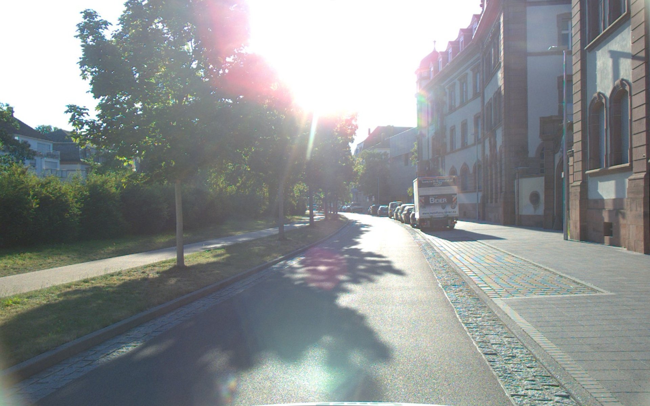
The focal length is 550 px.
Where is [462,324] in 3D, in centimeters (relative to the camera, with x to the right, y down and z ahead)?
(169, 152, 700)

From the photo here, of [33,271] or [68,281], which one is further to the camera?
[33,271]

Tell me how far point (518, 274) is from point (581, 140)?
11133 mm

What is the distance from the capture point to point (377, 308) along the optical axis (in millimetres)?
8087

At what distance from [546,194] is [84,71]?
25.7 metres

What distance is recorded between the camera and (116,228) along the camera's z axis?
20.9 meters

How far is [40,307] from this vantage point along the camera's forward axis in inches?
317

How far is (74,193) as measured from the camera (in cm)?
1786

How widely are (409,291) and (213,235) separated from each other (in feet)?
61.6

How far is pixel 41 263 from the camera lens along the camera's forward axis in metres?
13.9

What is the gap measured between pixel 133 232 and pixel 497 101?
27472mm

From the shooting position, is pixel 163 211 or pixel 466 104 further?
pixel 466 104

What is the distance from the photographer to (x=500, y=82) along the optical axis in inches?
1524

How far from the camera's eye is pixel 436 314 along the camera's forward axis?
7.64 m

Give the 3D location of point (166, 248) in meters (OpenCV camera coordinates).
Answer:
(-5.70, 1.63, 18.98)

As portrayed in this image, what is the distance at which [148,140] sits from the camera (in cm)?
1085

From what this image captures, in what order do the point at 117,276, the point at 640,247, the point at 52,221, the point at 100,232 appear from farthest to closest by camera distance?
the point at 100,232, the point at 52,221, the point at 640,247, the point at 117,276

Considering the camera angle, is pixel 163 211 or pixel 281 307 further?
pixel 163 211

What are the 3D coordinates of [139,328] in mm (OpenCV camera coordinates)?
(-2522, 1616, 7221)

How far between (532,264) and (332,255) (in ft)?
21.2

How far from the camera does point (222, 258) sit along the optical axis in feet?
50.6

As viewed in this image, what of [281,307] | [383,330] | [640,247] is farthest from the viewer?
[640,247]

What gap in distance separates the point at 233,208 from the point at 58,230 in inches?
983
